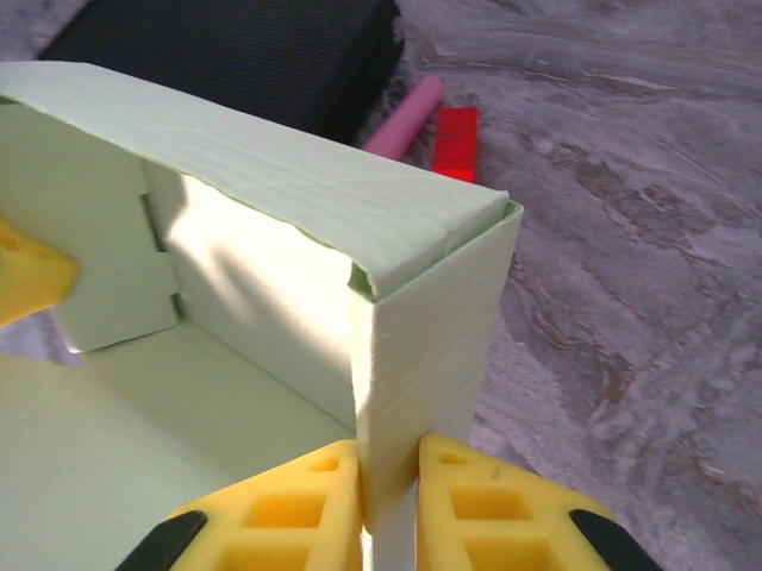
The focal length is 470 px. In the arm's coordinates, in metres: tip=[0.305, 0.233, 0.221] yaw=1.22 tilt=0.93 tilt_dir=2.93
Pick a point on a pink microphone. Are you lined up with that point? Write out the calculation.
Pink microphone: at (389, 142)
Going straight down, the gripper lands at: (387, 461)
Offset right in the image ≈ -0.023 m
Offset up in the image ≈ 0.245 m
Image right, in the arm's axes = (cos(yaw), sin(yaw)) = (cos(1.22), sin(1.22)) = (0.344, 0.939)
Image up, in the arm's axes = (-sin(yaw), cos(yaw)) = (-0.939, 0.344)
Move = offset right × image right + offset up × image up = -0.023 × (0.344, 0.939) + 0.245 × (-0.939, 0.344) = (-0.238, 0.063) m
New position = tip + move = (0.305, 0.233) + (-0.238, 0.063) = (0.067, 0.296) m
Distance to move = √((-0.238)² + 0.063²) = 0.246 m
Lined up (within 0.02 m)? 0.246 ≥ 0.02, so no
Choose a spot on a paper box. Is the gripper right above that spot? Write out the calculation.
Paper box: at (287, 292)
Going straight down, the gripper lands at: (387, 461)
Offset right in the image ≈ -0.040 m
Offset up in the image ≈ 0.060 m
Image right, in the arm's axes = (cos(yaw), sin(yaw)) = (cos(1.22), sin(1.22)) = (0.344, 0.939)
Image up, in the arm's axes = (-sin(yaw), cos(yaw)) = (-0.939, 0.344)
Move = offset right × image right + offset up × image up = -0.040 × (0.344, 0.939) + 0.060 × (-0.939, 0.344) = (-0.070, -0.017) m
New position = tip + move = (0.305, 0.233) + (-0.070, -0.017) = (0.235, 0.216) m
Distance to move = √((-0.070)² + (-0.017)²) = 0.072 m
Lined up (within 0.02 m)? 0.072 ≥ 0.02, so no
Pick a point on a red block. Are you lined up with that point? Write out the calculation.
Red block: at (456, 121)
Going straight down, the gripper lands at: (387, 461)
Offset right in the image ≈ 0.027 m
Offset up in the image ≈ 0.254 m
Image right, in the arm's axes = (cos(yaw), sin(yaw)) = (cos(1.22), sin(1.22)) = (0.344, 0.939)
Image up, in the arm's axes = (-sin(yaw), cos(yaw)) = (-0.939, 0.344)
Move = offset right × image right + offset up × image up = 0.027 × (0.344, 0.939) + 0.254 × (-0.939, 0.344) = (-0.229, 0.113) m
New position = tip + move = (0.305, 0.233) + (-0.229, 0.113) = (0.076, 0.346) m
Distance to move = √((-0.229)² + 0.113²) = 0.255 m
Lined up (within 0.02 m)? 0.255 ≥ 0.02, so no
